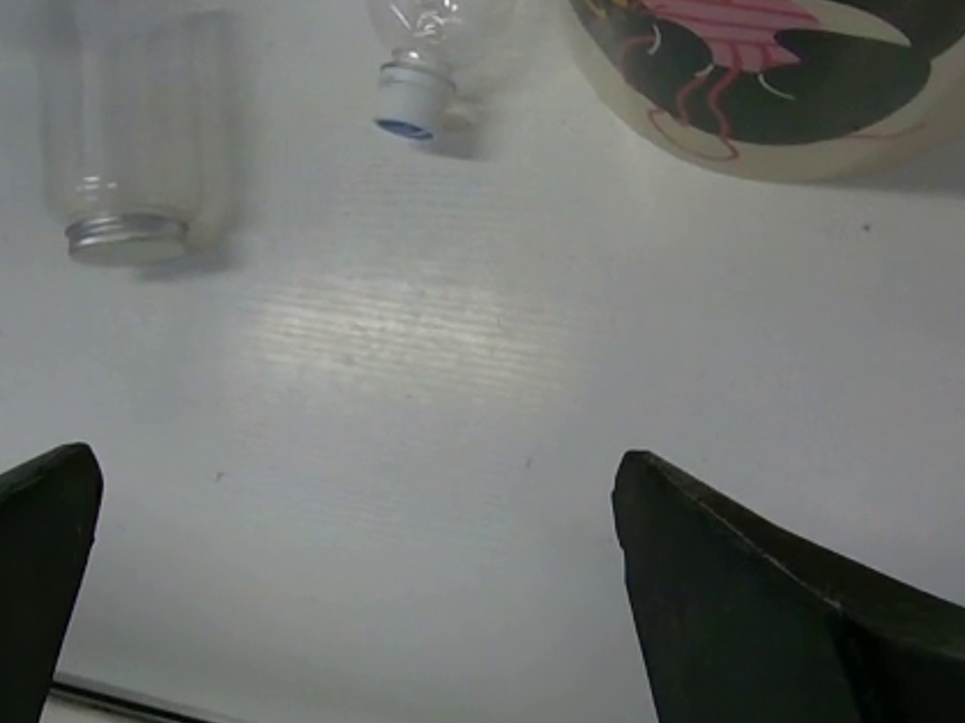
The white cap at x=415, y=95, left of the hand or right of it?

right

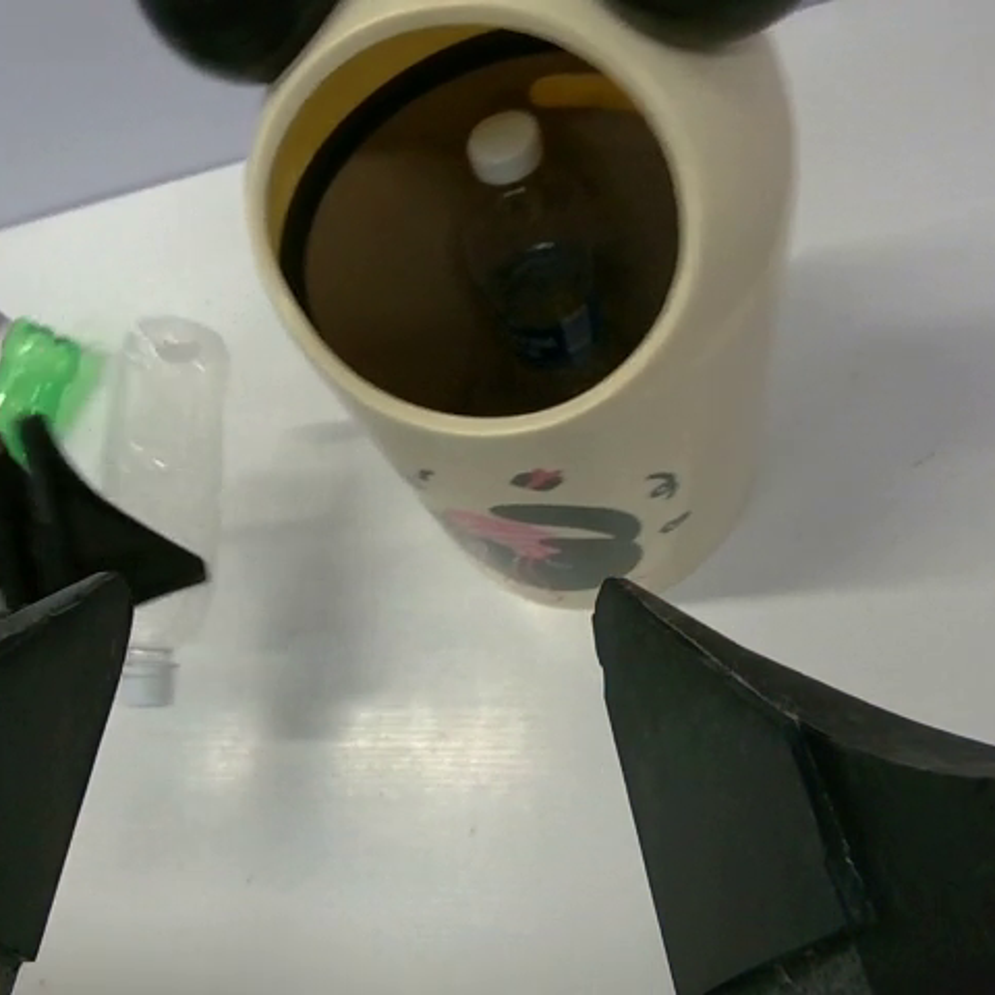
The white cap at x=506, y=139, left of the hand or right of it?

right

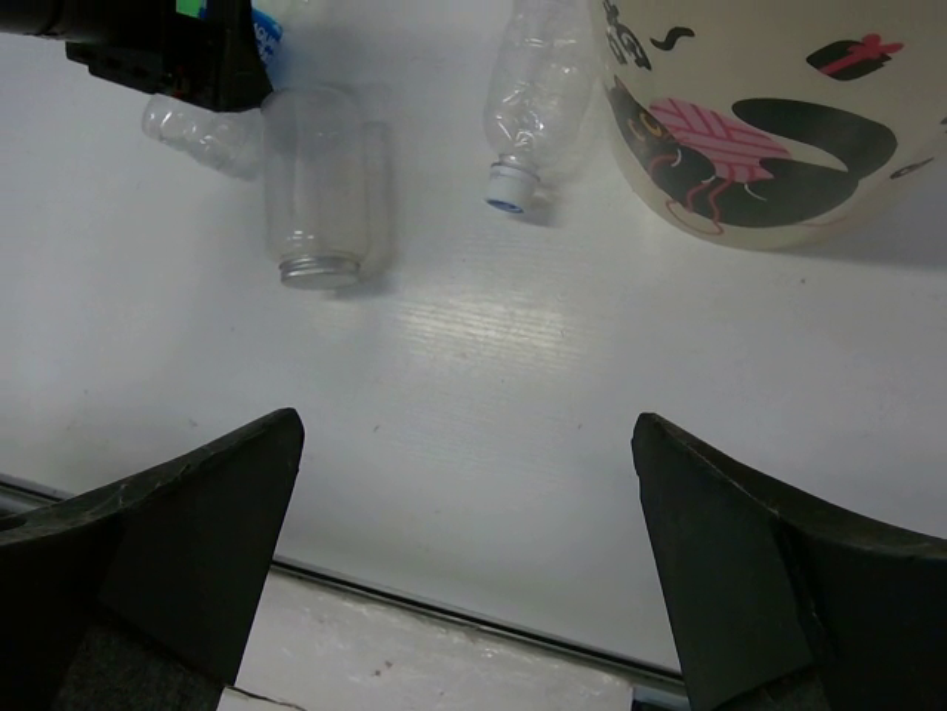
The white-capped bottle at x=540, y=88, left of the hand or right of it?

right

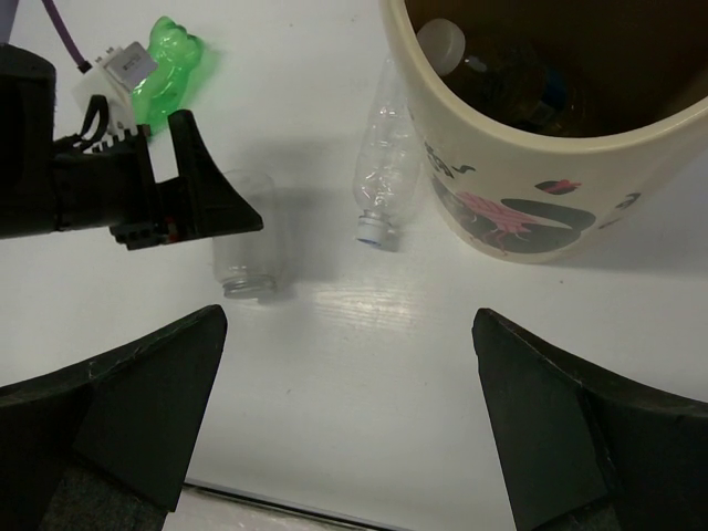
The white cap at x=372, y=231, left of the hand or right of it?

right

